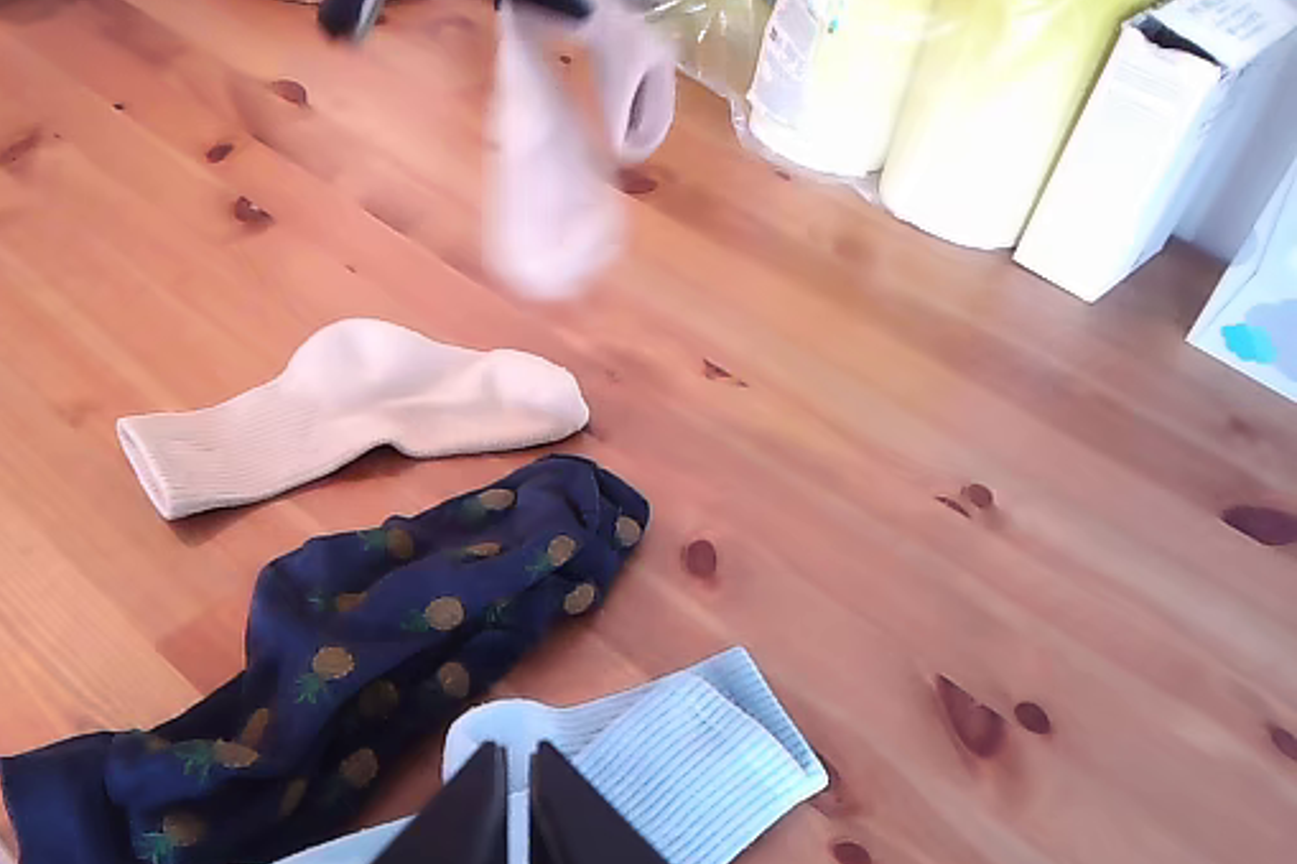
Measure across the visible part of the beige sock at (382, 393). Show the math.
Physical size: about 20.5 cm
Endpoints: (123, 447), (543, 361)
Size in pixels = sqrt((543 - 123)^2 + (447 - 361)^2) = 429 px
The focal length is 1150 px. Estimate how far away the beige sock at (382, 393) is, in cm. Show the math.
Depth = focal length * physical size / size in pixels = 1150 * 20.5 / 429 = 55.0 cm
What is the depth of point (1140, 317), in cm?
67.2
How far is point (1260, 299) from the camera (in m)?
0.615
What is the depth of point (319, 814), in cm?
40.7
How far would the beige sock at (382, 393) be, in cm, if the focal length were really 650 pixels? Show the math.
Depth = focal length * physical size / size in pixels = 650 * 20.5 / 429 = 31.1 cm
